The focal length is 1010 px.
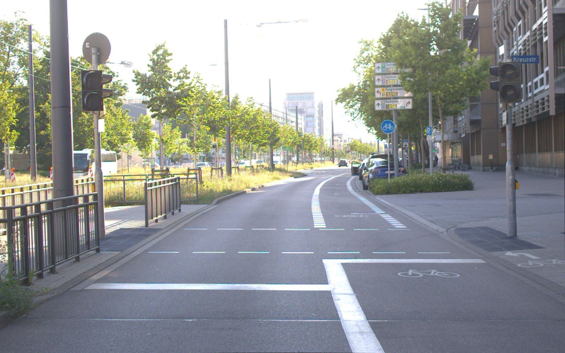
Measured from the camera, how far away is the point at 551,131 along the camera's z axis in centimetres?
6396

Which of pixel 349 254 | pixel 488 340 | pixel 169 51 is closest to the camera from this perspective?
pixel 488 340

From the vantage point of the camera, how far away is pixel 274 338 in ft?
28.0

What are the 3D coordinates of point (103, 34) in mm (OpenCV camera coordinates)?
(-3270, -2535, 18573)

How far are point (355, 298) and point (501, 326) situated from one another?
2.09 m

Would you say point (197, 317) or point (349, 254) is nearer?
point (197, 317)

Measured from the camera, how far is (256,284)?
1183cm

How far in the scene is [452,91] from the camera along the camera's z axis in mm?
44662

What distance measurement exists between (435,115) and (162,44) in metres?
22.7

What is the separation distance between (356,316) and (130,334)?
233 centimetres

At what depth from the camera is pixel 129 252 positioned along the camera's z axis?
52.0 ft

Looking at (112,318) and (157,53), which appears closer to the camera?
(112,318)

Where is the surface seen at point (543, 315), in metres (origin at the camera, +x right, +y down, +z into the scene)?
(2.53, 1.37, 9.73)

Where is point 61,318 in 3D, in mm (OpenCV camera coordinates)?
(-2072, 1371, 9534)

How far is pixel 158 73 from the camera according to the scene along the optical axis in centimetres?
3365

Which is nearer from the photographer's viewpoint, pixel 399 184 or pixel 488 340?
pixel 488 340

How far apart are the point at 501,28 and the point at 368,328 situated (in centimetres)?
7394

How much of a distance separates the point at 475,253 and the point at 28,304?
27.8ft

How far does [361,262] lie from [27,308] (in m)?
6.25

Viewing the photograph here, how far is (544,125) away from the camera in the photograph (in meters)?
67.7

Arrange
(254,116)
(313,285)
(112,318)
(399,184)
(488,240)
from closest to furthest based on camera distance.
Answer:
1. (112,318)
2. (313,285)
3. (488,240)
4. (399,184)
5. (254,116)

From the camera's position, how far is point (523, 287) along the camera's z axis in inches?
465

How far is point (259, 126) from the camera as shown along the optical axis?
75.5 m
